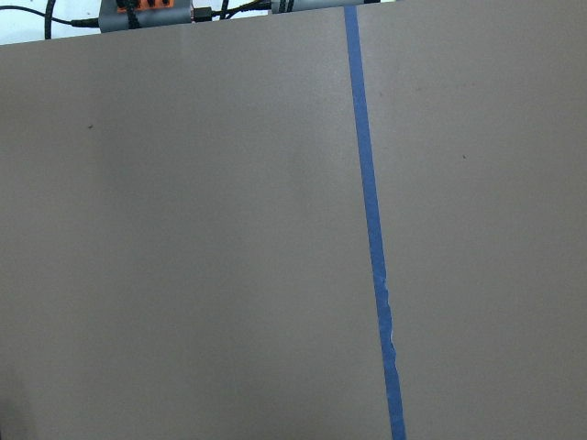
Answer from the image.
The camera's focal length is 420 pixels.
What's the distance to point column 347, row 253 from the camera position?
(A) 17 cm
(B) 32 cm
(B)
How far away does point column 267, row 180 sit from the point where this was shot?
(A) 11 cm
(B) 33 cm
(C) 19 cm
(B)
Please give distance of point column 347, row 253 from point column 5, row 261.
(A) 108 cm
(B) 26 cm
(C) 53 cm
(B)
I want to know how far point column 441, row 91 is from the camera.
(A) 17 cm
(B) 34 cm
(B)
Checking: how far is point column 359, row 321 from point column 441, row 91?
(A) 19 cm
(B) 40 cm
(A)
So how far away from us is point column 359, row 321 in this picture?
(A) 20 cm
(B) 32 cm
(B)
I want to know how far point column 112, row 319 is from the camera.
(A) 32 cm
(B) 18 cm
(A)
